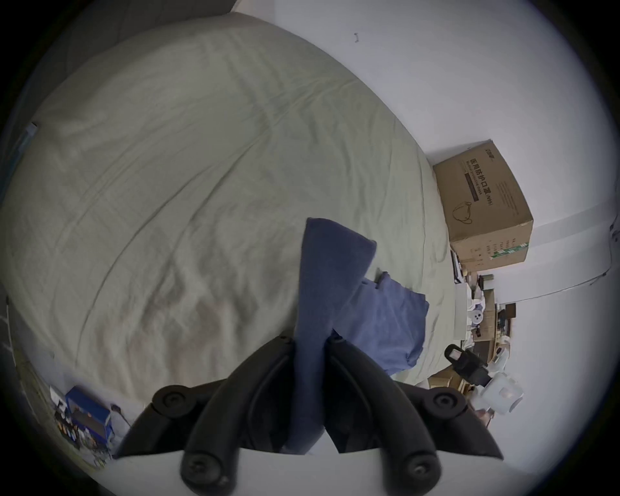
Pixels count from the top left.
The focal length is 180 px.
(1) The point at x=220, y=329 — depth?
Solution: 15.3 cm
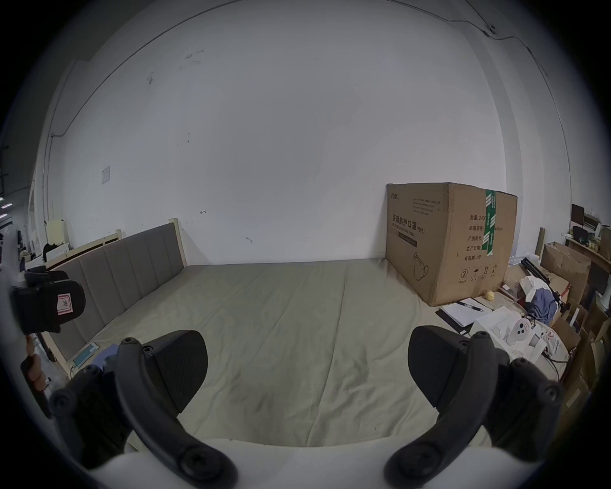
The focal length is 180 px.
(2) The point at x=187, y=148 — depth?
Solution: 99.9 cm
